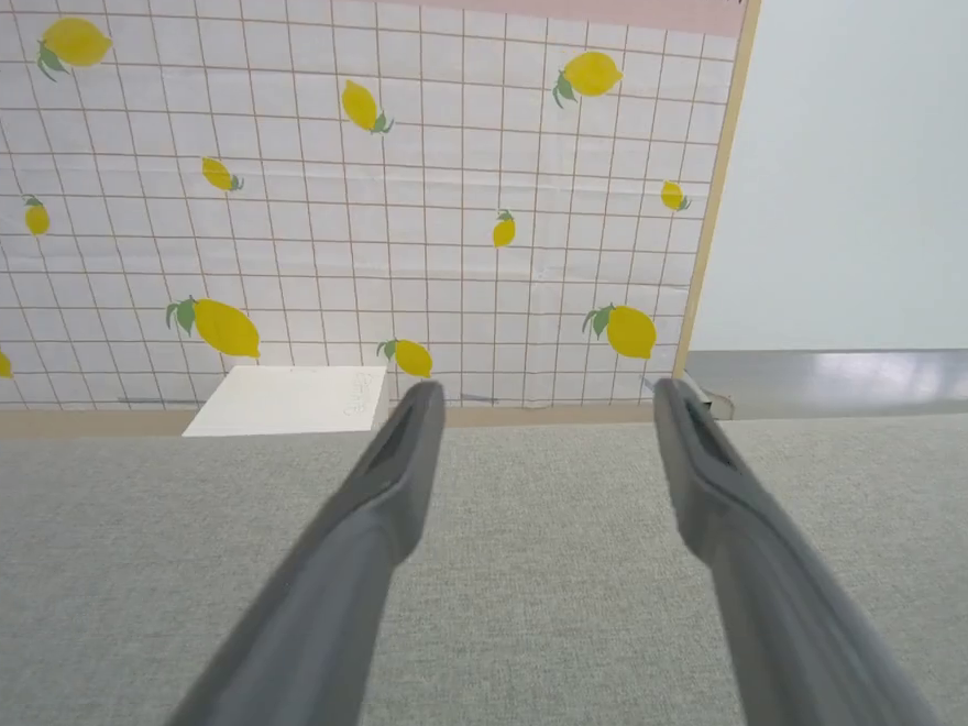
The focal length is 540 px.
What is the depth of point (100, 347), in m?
0.74
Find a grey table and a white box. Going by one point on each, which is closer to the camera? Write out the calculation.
Grey table: at (45, 598), depth ~ 19.1 cm
White box: at (287, 400), depth ~ 71.8 cm
Comparison: 19.1 < 71.8
Closer: grey table
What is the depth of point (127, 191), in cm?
65.3
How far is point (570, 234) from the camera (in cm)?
75.1
